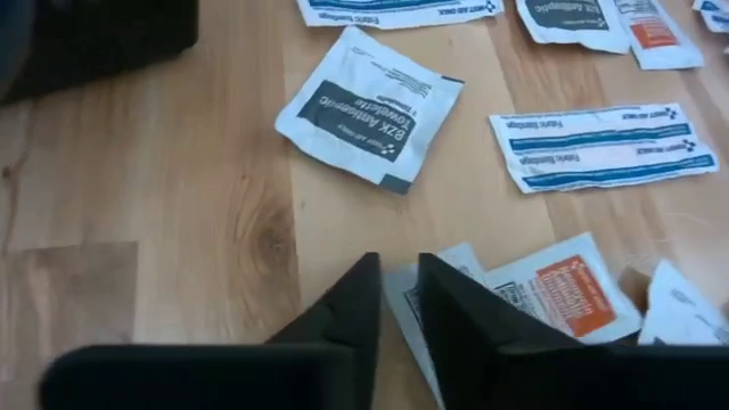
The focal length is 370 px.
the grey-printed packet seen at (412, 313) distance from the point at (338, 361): 0.075 metres
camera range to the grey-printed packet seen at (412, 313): 0.111 metres
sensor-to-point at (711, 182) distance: 0.149 metres
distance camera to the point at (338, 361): 0.040 metres
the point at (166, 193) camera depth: 0.109 metres
